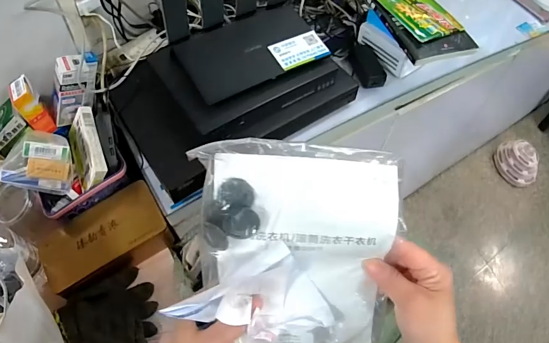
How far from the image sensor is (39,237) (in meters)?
0.634

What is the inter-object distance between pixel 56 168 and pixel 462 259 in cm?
146.0

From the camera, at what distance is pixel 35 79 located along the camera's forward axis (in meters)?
0.615

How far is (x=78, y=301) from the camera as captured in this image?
58.9cm

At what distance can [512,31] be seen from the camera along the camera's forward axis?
1.194 metres

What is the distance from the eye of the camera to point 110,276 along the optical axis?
2.019ft

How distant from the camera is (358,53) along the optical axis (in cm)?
75.9

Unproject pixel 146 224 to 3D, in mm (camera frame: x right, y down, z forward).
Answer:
(-211, 83, 612)

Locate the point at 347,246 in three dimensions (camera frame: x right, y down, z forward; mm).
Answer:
(60, 61, 314)

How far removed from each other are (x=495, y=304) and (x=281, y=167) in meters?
1.445

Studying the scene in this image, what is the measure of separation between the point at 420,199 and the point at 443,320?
1.360m

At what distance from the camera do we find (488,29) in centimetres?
131.0

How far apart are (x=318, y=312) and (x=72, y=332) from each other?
47.7cm

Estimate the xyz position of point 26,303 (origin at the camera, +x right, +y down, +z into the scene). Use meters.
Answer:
(-0.349, 0.169, 0.437)

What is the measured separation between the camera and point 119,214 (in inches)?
24.78

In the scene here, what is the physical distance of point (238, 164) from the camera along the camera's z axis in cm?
30.1
